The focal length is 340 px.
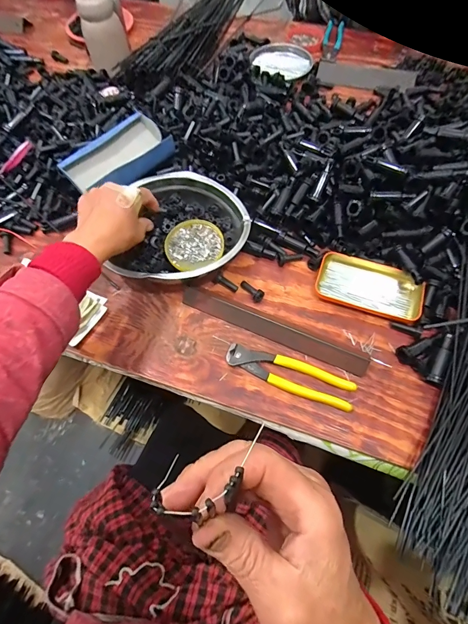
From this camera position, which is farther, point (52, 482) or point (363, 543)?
point (52, 482)

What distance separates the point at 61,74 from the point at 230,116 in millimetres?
482

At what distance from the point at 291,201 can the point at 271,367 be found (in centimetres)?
26.3

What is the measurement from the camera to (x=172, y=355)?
1.525 ft

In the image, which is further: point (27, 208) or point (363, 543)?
point (363, 543)

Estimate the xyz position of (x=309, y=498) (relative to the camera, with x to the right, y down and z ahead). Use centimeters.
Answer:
(3.9, 9.6, 17.6)

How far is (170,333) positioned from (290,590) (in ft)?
1.15

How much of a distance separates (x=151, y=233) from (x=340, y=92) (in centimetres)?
51.4

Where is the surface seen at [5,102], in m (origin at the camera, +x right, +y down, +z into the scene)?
(-0.447, -0.410, 0.665)

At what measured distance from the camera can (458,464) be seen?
38.4cm

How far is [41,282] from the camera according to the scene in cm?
33.9

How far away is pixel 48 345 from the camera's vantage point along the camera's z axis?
335 millimetres

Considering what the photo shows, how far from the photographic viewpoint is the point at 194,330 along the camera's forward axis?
47.9 centimetres

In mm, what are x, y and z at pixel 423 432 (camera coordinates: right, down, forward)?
(229, 146, 411)

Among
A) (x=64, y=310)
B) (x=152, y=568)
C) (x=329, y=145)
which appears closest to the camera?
(x=64, y=310)

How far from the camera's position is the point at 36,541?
1028 mm

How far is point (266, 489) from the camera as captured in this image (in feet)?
0.57

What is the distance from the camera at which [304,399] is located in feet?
1.41

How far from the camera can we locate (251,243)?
533mm

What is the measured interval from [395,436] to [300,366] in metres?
0.14

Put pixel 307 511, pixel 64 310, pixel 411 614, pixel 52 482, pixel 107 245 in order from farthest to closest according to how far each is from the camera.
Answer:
1. pixel 52 482
2. pixel 411 614
3. pixel 107 245
4. pixel 64 310
5. pixel 307 511

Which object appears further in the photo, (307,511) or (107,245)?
(107,245)

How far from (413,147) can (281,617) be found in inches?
23.21
